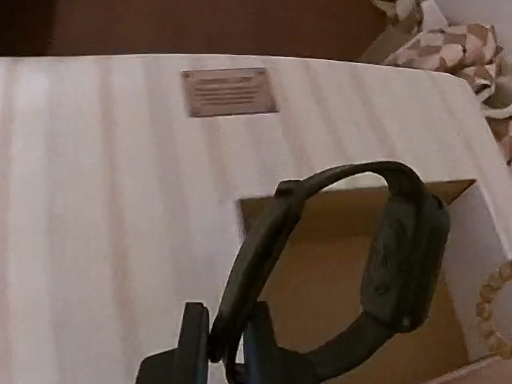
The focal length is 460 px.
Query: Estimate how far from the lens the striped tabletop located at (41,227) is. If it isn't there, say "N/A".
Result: roughly 29.3 cm
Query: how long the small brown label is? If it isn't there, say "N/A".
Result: roughly 7.5 cm
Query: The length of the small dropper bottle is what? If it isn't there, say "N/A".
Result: N/A
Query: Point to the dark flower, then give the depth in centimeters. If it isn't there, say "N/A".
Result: N/A
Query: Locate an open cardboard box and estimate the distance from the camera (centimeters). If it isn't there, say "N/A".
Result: (324,273), 30.4 cm
